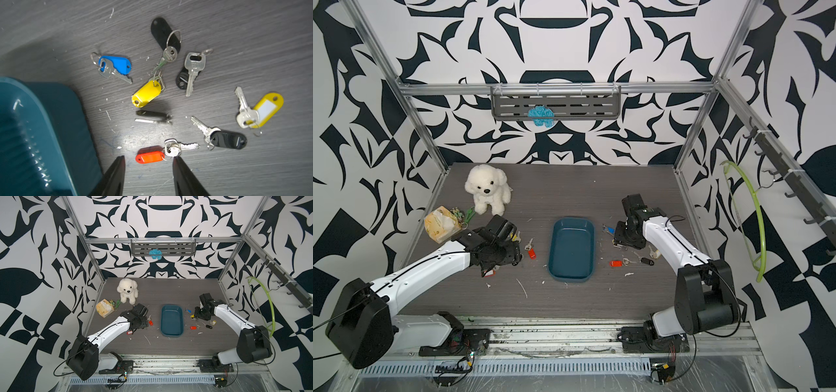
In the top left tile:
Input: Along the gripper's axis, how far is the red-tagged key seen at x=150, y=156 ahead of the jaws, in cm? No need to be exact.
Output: 6 centimeters
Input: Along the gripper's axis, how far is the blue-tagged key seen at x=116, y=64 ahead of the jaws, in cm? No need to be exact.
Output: 10 centimeters
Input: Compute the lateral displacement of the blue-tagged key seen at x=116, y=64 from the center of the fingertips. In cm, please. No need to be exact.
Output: left 5 centimeters
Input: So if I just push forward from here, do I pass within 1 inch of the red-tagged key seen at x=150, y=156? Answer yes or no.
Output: no
